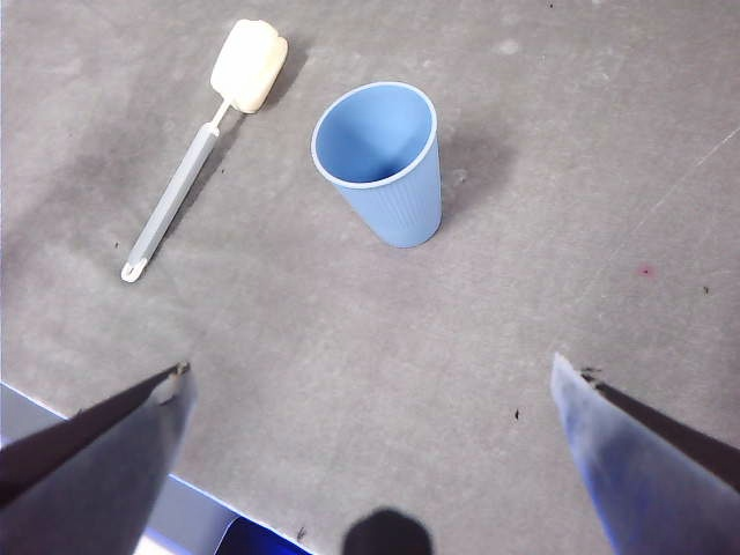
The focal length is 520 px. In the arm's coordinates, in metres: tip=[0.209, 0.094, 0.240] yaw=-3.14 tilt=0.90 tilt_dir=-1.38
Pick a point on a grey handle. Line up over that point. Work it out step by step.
Grey handle: pixel (204, 141)
Where the gripper would land: (457, 489)
Error right in the picture ≈ -0.217 m
Error up in the picture ≈ 0.303 m
Picture right, in the arm's axes = (cos(yaw), sin(yaw)) = (cos(-3.14), sin(-3.14)) = (-1.000, -0.002)
Picture up, in the arm's axes = (-sin(yaw), cos(yaw)) = (0.002, -1.000)
Move = error right · picture right + error up · picture up = -0.217 · (-1.000, -0.002) + 0.303 · (0.002, -1.000) = (0.218, -0.303) m
Target = tip + move = (0.209, 0.094) + (0.218, -0.303) = (0.427, -0.209) m
Distance to move = √(0.218² + (-0.303)²) = 0.373 m
Lined up already (within 0.02 m)? 0.373 ≥ 0.02, so no
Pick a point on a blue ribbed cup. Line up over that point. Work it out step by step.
Blue ribbed cup: pixel (374, 143)
Where the gripper would land: (457, 489)
Error right in the picture ≈ -0.040 m
Error up in the picture ≈ 0.221 m
Picture right, in the arm's axes = (cos(yaw), sin(yaw)) = (cos(-3.14), sin(-3.14)) = (-1.000, -0.002)
Picture up, in the arm's axes = (-sin(yaw), cos(yaw)) = (0.002, -1.000)
Move = error right · picture right + error up · picture up = -0.040 · (-1.000, -0.002) + 0.221 · (0.002, -1.000) = (0.040, -0.221) m
Target = tip + move = (0.209, 0.094) + (0.040, -0.221) = (0.249, -0.127) m
Distance to move = √(0.040² + (-0.221)²) = 0.225 m
Lined up already (within 0.02 m)? 0.225 ≥ 0.02, so no
